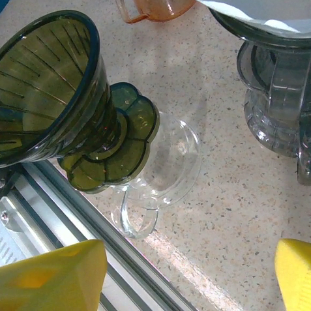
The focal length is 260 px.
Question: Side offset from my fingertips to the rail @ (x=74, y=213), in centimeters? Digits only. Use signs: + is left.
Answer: 14.7

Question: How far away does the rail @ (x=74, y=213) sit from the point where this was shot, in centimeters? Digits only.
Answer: 32.9

